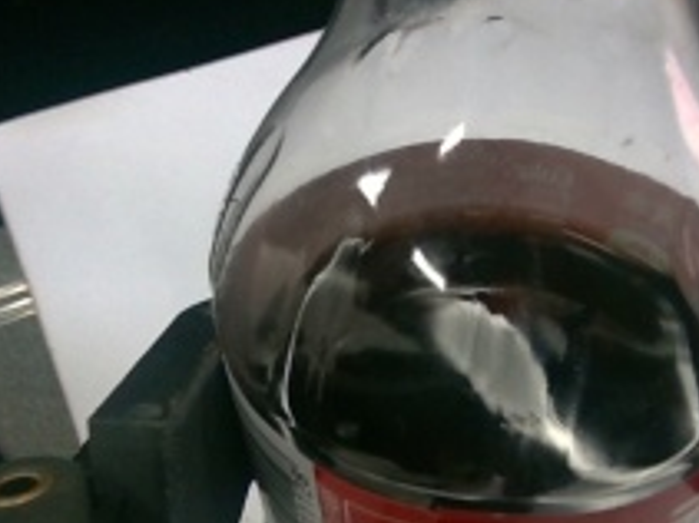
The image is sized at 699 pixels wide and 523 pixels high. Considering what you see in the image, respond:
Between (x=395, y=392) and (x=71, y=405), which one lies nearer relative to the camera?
(x=395, y=392)

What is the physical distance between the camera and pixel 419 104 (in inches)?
2.61

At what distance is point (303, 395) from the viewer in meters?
0.069

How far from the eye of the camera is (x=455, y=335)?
0.064 m

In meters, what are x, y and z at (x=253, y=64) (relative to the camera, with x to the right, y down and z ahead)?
(-0.060, -0.125, 0.471)

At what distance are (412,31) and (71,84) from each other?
1.023 metres

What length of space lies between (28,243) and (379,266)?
31.8cm

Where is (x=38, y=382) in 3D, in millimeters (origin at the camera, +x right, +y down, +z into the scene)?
(-440, 174, 1052)

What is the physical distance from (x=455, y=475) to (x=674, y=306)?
26mm

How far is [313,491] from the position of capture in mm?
70

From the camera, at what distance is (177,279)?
319mm

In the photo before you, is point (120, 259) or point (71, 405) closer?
point (71, 405)

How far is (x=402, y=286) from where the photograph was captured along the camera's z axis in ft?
0.217

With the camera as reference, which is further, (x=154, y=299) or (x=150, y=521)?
(x=154, y=299)

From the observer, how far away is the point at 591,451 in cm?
6.2

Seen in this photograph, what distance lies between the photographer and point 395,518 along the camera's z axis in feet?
0.212

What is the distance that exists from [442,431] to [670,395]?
0.071 ft
